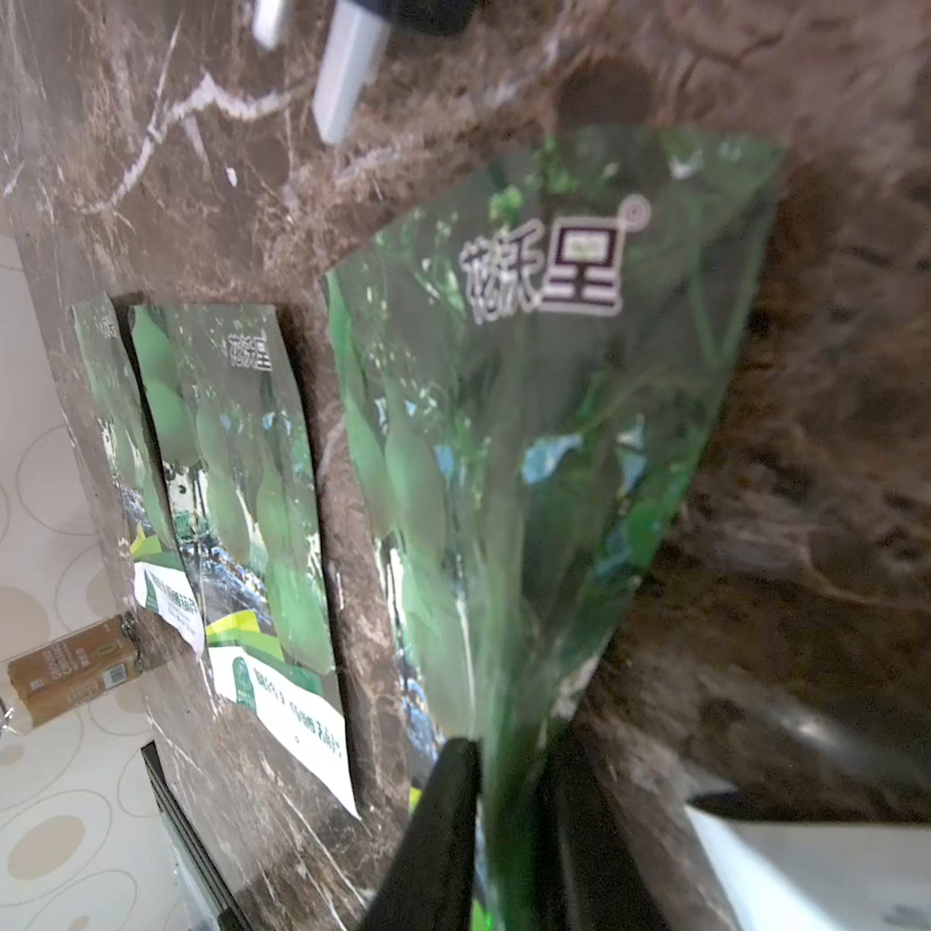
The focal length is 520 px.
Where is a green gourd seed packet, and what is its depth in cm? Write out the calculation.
Pixel: (212, 354)
Edges: (203, 305), (301, 762)
Size in pixels = sqrt((301 - 203)**2 + (762 - 305)**2) = 467 px
Real size ~ 17.5 cm
Distance = focal length * real size / size in pixels = 520 * 17.5 / 467 = 19.5 cm
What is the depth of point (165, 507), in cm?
25.6
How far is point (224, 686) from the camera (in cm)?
25.9
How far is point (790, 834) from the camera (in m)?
0.081
